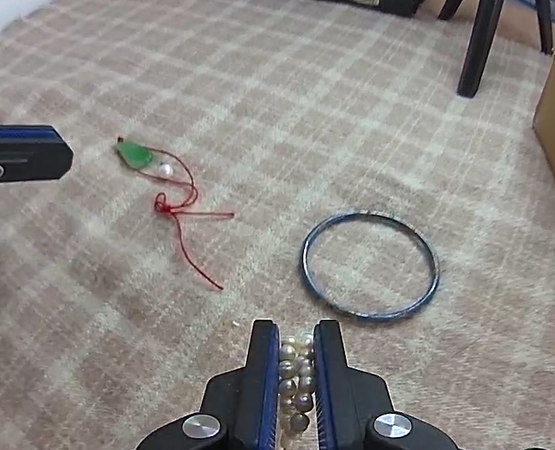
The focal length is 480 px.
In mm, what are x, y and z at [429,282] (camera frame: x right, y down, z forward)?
(75, 29, 227)

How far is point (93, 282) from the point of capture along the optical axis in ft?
0.774

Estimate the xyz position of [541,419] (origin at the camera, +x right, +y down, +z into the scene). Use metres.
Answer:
(0.116, 0.088, 0.174)

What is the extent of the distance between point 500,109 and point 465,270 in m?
0.156

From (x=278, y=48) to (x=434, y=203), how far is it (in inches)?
7.90

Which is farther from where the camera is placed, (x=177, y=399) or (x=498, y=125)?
(x=498, y=125)

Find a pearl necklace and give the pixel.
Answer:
[294, 384]

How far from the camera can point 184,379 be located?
200mm

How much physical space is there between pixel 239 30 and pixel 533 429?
38.1cm

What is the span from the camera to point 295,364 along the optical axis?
0.120 meters

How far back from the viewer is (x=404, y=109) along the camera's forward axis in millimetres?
320

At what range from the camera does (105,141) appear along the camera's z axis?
309mm

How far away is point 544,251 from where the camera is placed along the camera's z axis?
234mm

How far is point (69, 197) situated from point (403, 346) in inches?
8.32

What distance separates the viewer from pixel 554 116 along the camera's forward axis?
0.858 ft

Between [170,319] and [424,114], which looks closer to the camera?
[170,319]

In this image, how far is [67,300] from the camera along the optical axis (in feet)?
0.751

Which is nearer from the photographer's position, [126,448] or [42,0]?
[126,448]
